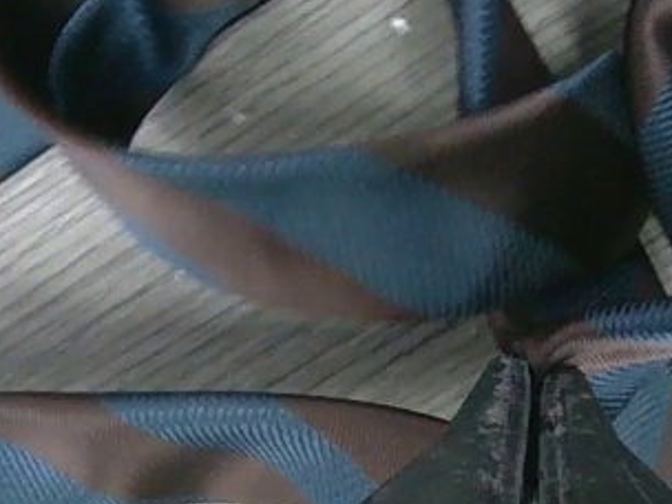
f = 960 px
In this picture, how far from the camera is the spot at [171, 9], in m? Depth: 0.18m.
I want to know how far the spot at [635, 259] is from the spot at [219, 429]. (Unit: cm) It comes to 8cm.
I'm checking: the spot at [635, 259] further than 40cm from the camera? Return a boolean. False
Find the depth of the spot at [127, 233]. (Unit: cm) About 19cm from the camera.
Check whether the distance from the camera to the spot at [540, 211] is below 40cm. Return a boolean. True
